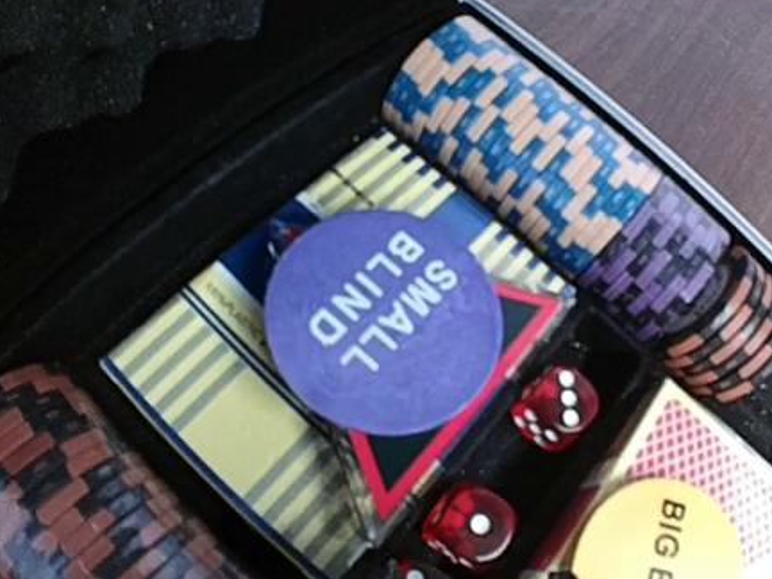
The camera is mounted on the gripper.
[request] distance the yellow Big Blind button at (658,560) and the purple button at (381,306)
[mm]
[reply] ~81 millimeters
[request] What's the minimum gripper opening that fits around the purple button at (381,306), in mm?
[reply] About 46 millimeters.
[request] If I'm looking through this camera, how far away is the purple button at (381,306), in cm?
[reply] Roughly 11.4 centimeters from the viewpoint.
